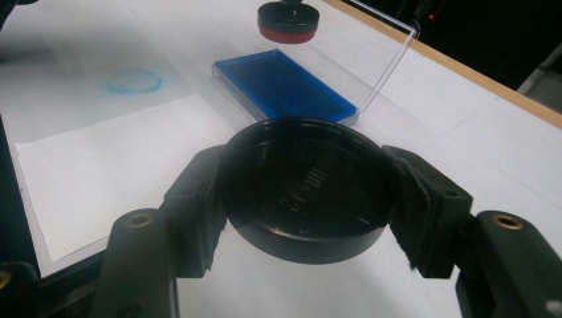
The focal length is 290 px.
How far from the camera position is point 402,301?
17.2 cm

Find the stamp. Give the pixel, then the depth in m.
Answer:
[288,21], 0.223 m

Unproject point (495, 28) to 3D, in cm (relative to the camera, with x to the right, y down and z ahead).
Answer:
(105.7, -64.2, 140.9)

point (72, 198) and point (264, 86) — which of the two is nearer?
point (72, 198)

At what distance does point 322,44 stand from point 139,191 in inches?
9.34

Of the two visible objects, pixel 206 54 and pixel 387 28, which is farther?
pixel 206 54

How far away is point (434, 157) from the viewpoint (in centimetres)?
27.2

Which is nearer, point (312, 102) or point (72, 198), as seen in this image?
point (72, 198)

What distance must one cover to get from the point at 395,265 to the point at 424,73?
0.995ft

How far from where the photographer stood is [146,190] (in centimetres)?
20.0

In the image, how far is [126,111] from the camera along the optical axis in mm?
252

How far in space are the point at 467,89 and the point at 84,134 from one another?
0.44 m

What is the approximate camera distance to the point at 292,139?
130 millimetres

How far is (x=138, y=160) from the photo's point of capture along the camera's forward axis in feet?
0.71

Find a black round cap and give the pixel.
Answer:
(305, 190)

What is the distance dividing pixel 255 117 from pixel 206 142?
0.05 metres

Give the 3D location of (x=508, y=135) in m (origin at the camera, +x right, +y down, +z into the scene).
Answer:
(0.252, -0.025, 0.316)

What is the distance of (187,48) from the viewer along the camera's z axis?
1.129 ft

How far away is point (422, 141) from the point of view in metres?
0.29
